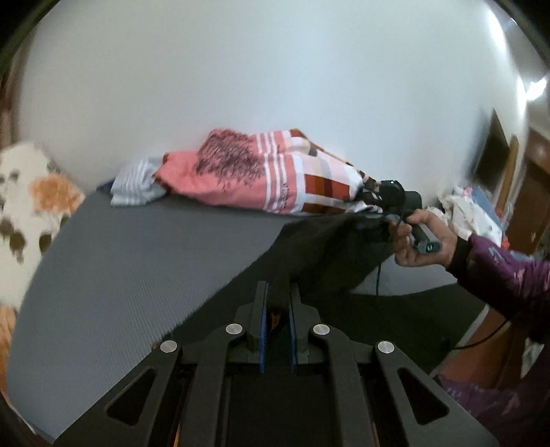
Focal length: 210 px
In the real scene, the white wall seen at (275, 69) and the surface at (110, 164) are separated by 0.54m, point to point.
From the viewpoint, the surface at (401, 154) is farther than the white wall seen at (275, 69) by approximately 0.28m.
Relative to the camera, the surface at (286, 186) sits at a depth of 0.46m.
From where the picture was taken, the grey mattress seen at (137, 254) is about 0.30m away.
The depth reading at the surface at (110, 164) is 0.45m.
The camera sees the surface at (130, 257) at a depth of 0.29m.
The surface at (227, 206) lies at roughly 0.49m from the camera.
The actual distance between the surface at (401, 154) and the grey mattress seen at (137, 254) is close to 0.95m.
